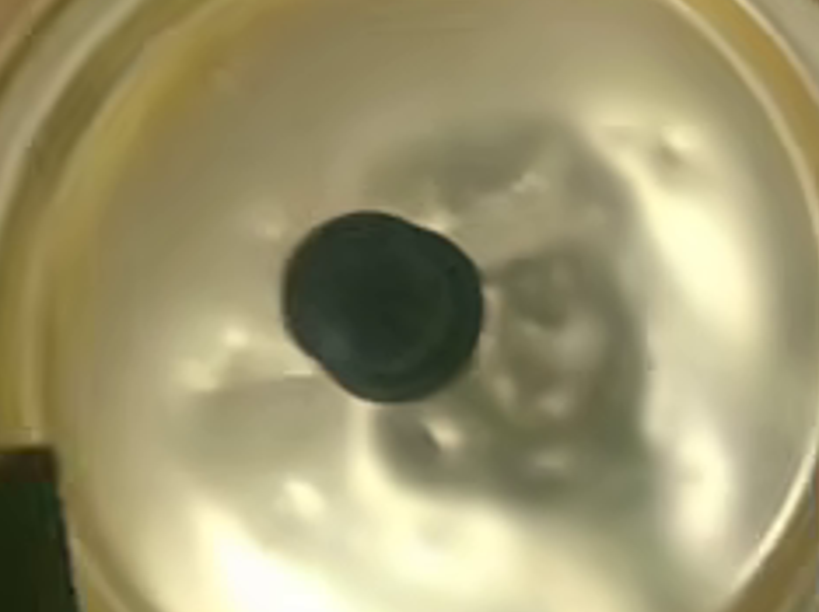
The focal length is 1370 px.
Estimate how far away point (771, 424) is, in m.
0.207
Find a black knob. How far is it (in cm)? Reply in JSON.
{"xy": [376, 292], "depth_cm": 18.6}
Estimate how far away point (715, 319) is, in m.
0.210
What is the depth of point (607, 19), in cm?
22.2
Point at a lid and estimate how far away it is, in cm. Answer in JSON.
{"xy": [425, 64], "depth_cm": 22.1}
